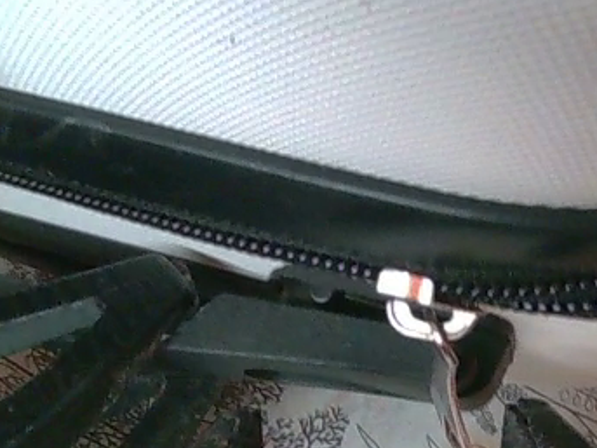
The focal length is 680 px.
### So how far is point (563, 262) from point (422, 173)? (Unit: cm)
1.9

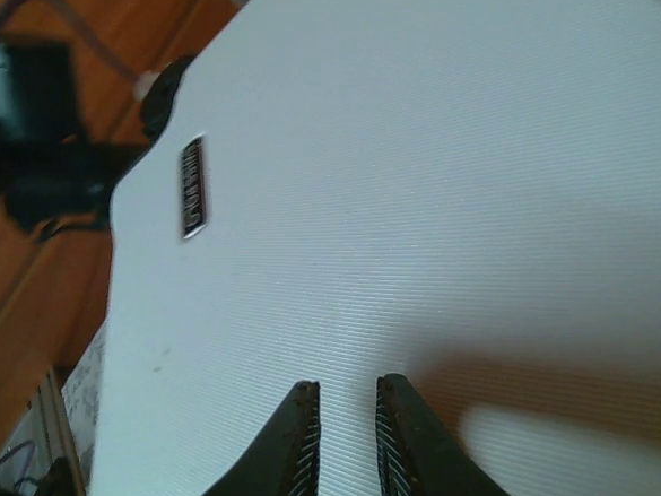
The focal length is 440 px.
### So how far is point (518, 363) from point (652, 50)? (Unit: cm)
8.1

